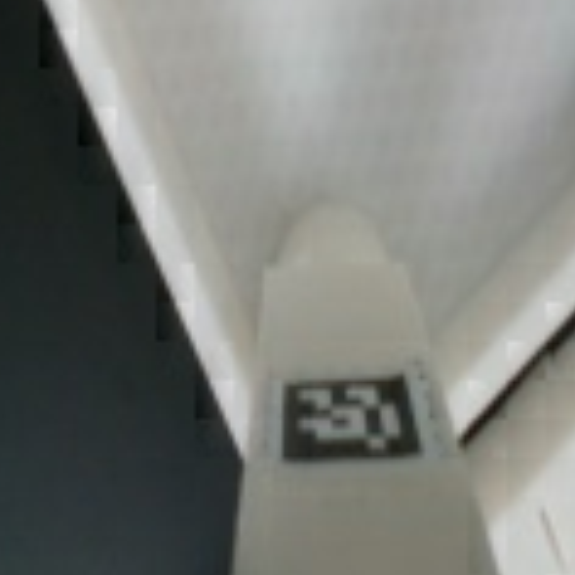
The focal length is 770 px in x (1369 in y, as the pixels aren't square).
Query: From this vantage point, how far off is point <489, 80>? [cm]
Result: I'd say 19.3 cm.
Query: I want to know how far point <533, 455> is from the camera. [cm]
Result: About 18.3 cm.
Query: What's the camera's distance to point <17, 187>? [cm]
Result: Close to 20.3 cm.
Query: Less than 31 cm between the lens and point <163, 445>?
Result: Yes.
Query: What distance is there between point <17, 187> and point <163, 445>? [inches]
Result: I'd say 2.1 in.
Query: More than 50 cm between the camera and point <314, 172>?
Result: No.
